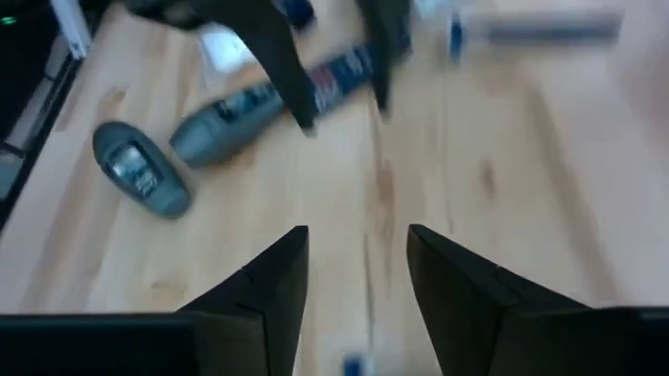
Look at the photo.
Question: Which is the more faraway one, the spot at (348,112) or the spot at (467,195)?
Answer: spot at (348,112)

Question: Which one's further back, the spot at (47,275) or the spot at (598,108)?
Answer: spot at (47,275)

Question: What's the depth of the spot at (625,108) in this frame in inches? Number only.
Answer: 8.4

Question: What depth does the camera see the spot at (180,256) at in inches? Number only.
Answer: 10.3

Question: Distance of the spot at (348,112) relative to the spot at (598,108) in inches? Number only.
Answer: 6.7

